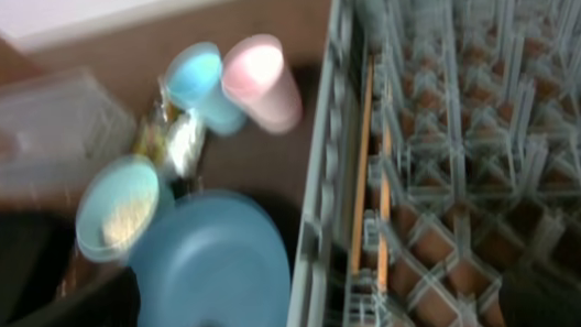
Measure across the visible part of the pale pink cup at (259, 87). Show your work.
Real size ~ 7.0 cm
Opposite edges: (230, 99), (291, 76)
Apparent size = sqrt((291 - 230)**2 + (99 - 76)**2) = 65 px
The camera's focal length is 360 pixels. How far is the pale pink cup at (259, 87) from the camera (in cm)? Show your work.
Distance = focal length * real size / apparent size = 360 * 7.0 / 65 = 38.8 cm
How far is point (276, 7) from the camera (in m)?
0.58
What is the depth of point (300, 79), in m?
0.48
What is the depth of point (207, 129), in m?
0.50
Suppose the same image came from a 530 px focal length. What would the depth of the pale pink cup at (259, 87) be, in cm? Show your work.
Distance = focal length * real size / apparent size = 530 * 7.0 / 65 = 57.1 cm
